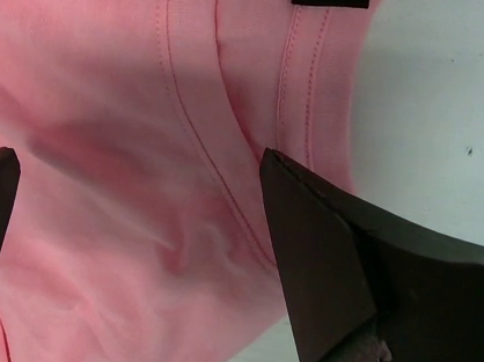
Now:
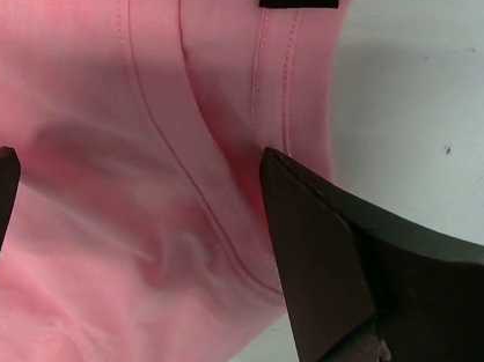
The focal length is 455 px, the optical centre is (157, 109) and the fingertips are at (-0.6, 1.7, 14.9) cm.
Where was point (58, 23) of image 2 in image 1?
[99, 13]
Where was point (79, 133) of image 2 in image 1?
[111, 121]
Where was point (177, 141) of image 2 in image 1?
[205, 132]
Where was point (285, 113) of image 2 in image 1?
[309, 109]
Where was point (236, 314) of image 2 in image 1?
[255, 301]
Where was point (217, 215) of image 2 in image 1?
[240, 205]
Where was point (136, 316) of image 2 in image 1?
[154, 302]
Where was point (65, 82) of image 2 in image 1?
[101, 71]
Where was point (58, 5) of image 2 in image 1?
out of view
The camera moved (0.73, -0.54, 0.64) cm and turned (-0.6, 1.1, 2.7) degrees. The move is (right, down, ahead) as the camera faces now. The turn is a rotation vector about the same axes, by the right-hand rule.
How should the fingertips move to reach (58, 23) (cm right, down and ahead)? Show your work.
In image 1: (99, 13)
Lens distortion: small
With the camera's turn undone = (99, 13) rotated by (0.6, -1.1, -2.7) degrees = (85, 11)
Disparity in x = 85 - 58 = 27 px
Pixels from centre = 85 - 157 = -72 px
Depth = (focal length × move right - pixels from centre × move ahead) / disparity = (455 × 0.73 - (-72) × 0.64) / 27 = (332.15 - (-46.08)) / 27 = 378.23 / 27 = 14.0 cm
Right of the camera = (x - centre x) × depth / focal length = (58 - 157) × 14.0 / 455 = -3.0 cm
Down from the camera = (y - centre y) × depth / focal length = (23 - 109) × 14.0 / 455 = -2.6 cm
Offset = (right, down, depth) - fingertips = (-3.0, -2.6, 14.0) - (-0.6, 1.7, 14.9) = (-2.4, -4.3, -0.9) cm
Would the fingertips close on that exact spot? no
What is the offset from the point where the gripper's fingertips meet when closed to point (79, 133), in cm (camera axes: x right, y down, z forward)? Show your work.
In image 1: (111, 121)
Lens distortion: small
With the camera's turn undone = (111, 121) rotated by (0.6, -1.1, -2.7) degrees = (103, 119)
Disparity in x = 103 - 79 = 24 px
Pixels from centre = 103 - 157 = -54 px
Depth = (focal length × move right - pixels from centre × move ahead) / disparity = (455 × 0.73 - (-54) × 0.64) / 24 = (332.15 - (-34.56)) / 24 = 366.71 / 24 = 15.3 cm
Right of the camera = (x - centre x) × depth / focal length = (79 - 157) × 15.3 / 455 = -2.6 cm
Down from the camera = (y - centre y) × depth / focal length = (133 - 109) × 15.3 / 455 = 0.8 cm
Offset = (right, down, depth) - fingertips = (-2.6, 0.8, 15.3) - (-0.6, 1.7, 14.9) = (-2.0, -0.9, 0.4) cm
Would the fingertips close on that exact spot? maybe
